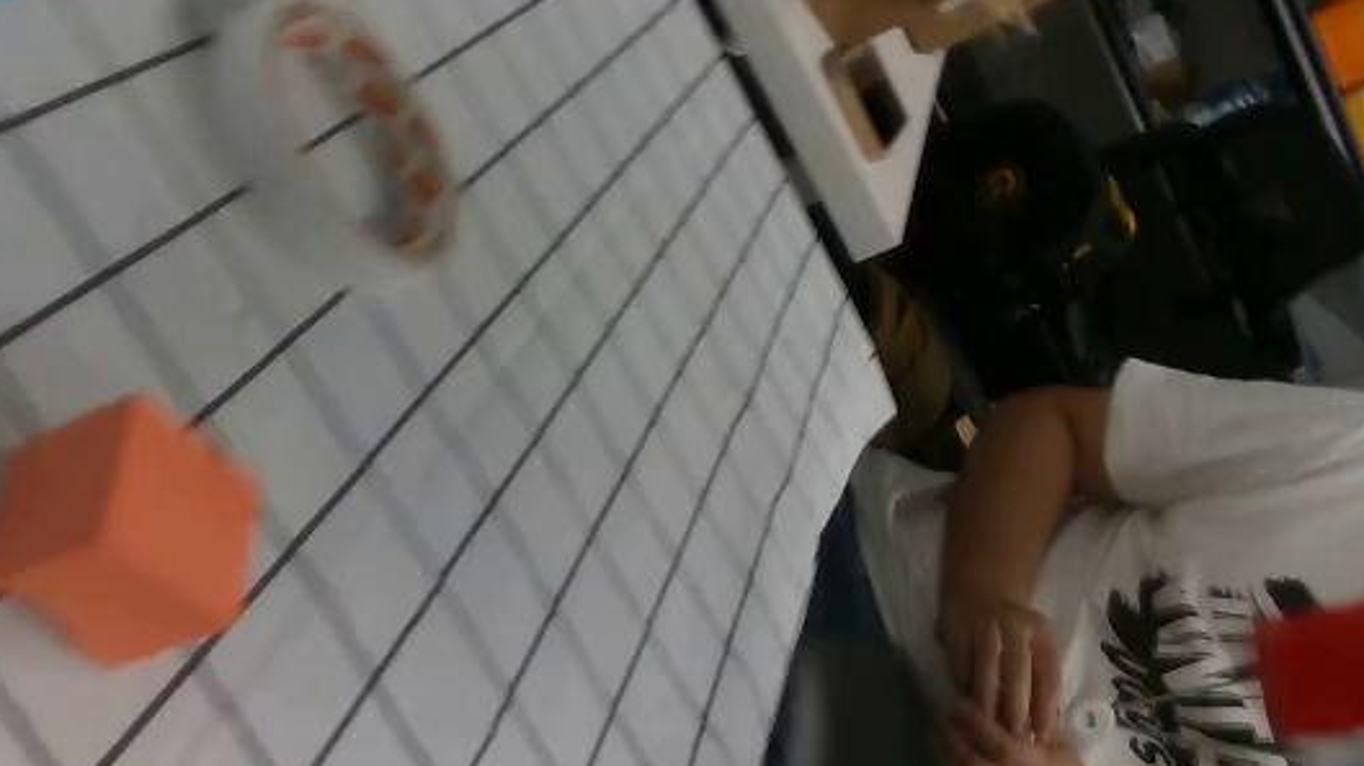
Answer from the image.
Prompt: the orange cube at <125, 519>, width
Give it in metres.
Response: Roughly 0.056 metres

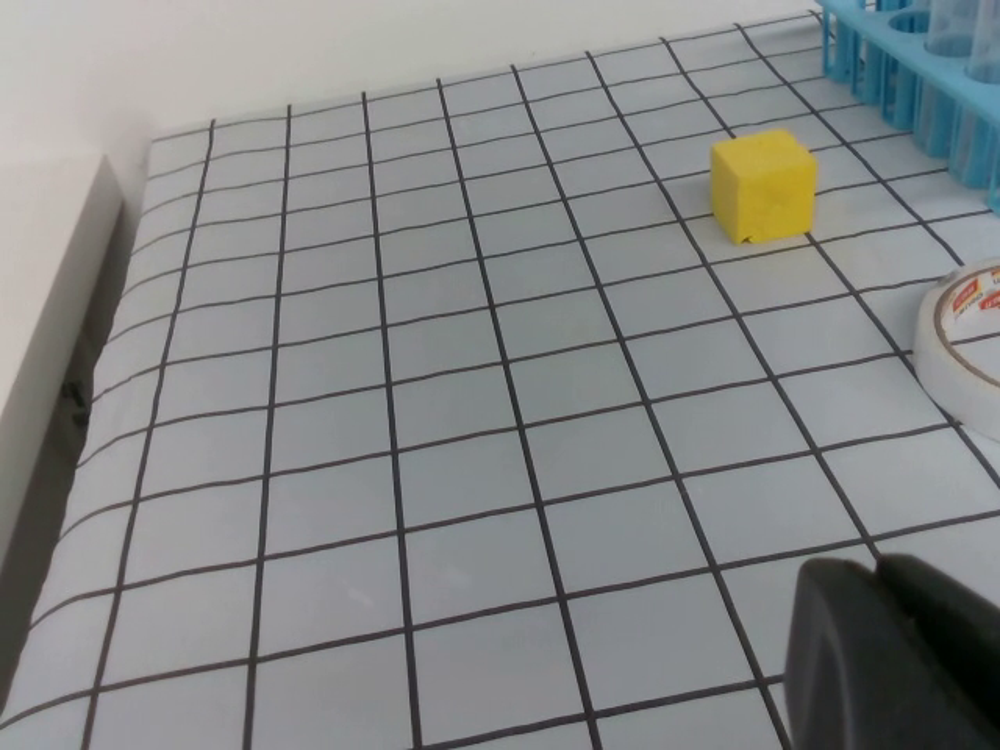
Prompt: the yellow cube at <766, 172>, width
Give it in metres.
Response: Roughly 0.049 metres

